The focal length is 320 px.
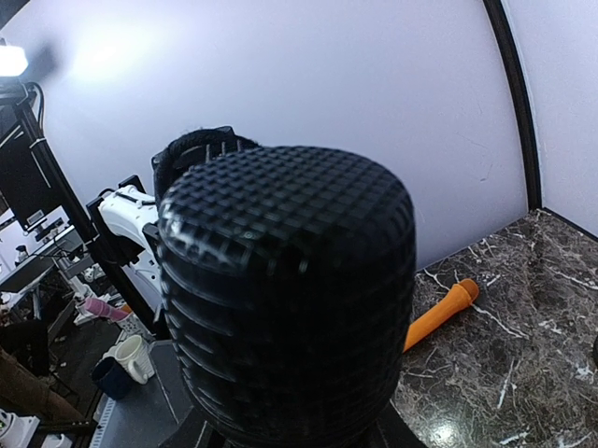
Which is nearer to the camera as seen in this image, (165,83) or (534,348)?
(534,348)

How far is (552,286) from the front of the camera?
43.6 cm

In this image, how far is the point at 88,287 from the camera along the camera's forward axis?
1.114 metres

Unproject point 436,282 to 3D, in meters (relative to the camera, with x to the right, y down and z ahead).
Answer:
(0.300, 0.119, 0.603)

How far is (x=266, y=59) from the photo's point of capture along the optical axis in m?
0.530

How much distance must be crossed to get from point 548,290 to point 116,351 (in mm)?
968

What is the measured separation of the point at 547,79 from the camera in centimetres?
46.2

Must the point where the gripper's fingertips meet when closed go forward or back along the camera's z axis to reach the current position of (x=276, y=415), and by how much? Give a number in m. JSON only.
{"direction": "back", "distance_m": 0.043}

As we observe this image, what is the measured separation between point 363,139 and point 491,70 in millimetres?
350

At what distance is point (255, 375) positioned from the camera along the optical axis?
1.87 inches

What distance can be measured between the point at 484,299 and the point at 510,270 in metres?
0.094

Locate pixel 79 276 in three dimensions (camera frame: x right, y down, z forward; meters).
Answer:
(-0.845, 0.211, 1.084)

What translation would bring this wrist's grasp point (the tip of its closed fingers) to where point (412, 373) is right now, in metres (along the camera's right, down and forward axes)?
(0.195, 0.187, 0.355)

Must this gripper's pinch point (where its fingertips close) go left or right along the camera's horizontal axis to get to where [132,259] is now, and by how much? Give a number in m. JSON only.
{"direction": "left", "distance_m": 0.243}

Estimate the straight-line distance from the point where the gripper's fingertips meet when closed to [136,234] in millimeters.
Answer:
309

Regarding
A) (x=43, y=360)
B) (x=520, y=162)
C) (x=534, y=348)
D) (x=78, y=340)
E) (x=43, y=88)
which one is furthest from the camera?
(x=78, y=340)

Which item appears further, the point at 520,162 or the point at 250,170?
the point at 520,162

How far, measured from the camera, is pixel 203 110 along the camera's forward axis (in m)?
0.556

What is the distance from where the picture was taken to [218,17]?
489 mm

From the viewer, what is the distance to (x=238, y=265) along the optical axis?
0.043 meters

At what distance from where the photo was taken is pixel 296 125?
1.914ft

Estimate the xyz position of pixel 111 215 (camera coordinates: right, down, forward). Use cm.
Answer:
(-23.6, -1.2, 37.8)

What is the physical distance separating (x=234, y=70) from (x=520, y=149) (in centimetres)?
67.4

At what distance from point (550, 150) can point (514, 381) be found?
0.517 metres

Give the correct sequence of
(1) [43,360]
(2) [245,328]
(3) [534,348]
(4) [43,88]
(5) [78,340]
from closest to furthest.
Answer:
(2) [245,328] → (3) [534,348] → (4) [43,88] → (1) [43,360] → (5) [78,340]

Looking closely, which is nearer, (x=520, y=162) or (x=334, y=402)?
(x=334, y=402)

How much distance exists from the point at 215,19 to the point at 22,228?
713mm
